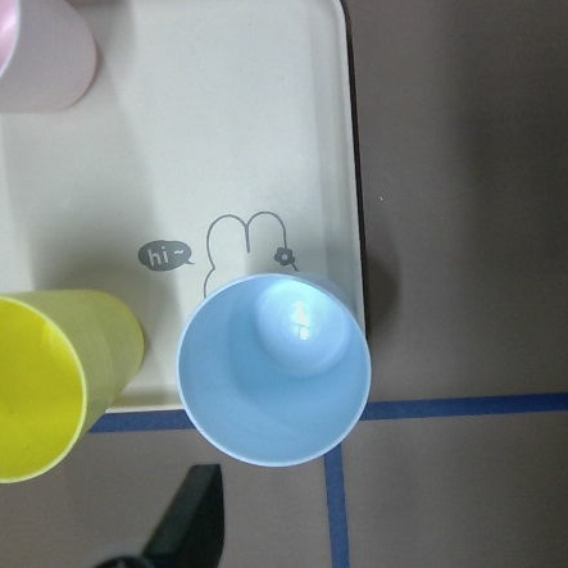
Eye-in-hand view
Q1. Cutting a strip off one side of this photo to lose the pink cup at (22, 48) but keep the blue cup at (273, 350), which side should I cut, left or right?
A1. left

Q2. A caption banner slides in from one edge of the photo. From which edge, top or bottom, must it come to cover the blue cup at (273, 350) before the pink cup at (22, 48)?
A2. bottom

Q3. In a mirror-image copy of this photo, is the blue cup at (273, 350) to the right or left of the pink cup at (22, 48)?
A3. left

